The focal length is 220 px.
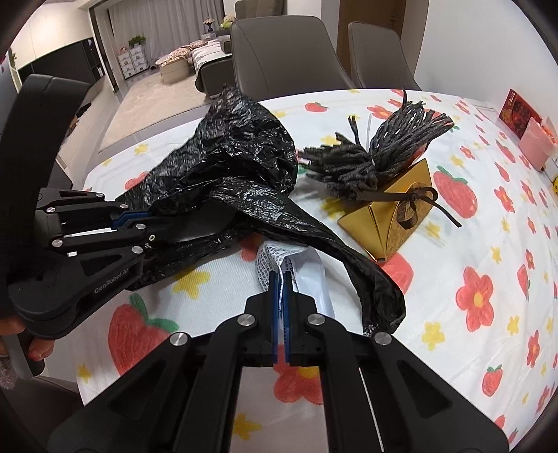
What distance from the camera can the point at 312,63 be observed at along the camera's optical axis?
616mm

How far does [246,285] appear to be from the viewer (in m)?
0.157

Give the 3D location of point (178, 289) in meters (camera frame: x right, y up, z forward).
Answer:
(-0.082, -0.053, 0.155)

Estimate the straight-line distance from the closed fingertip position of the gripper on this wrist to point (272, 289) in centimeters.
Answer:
2.7

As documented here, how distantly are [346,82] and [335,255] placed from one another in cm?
84.3

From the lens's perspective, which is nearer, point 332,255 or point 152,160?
point 332,255

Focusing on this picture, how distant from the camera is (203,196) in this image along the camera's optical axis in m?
0.149

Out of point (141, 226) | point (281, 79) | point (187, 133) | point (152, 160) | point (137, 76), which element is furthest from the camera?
point (137, 76)

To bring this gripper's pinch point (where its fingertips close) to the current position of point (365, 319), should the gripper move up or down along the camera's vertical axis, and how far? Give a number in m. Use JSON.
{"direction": "down", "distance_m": 0.031}

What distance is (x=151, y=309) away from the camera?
0.145 meters

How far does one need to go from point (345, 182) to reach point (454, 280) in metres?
0.143

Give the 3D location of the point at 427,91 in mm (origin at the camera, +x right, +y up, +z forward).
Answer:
(828, 738, 799)

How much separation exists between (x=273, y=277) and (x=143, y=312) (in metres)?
0.124

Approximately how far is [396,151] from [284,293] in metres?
0.150

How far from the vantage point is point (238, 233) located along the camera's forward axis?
16.9cm

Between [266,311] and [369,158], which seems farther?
[369,158]

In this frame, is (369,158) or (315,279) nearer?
(315,279)

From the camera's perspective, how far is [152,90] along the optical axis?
2346 millimetres

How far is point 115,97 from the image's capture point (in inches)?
104.47

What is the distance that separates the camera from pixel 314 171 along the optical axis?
0.589 feet

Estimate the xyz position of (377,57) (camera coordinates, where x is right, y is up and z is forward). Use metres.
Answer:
(0.444, 0.747, 0.667)

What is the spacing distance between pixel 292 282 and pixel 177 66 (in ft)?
11.151

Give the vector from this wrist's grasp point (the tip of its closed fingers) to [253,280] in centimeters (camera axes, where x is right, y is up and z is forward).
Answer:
(-2.0, -0.7, 2.9)

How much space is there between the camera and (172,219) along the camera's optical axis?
0.152 metres

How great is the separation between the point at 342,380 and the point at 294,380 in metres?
0.094

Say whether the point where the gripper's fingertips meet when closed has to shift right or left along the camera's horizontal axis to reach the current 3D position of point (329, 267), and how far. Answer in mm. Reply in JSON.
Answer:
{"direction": "right", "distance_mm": 38}

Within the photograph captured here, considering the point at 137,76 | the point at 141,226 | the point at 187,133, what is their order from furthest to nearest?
the point at 137,76, the point at 187,133, the point at 141,226
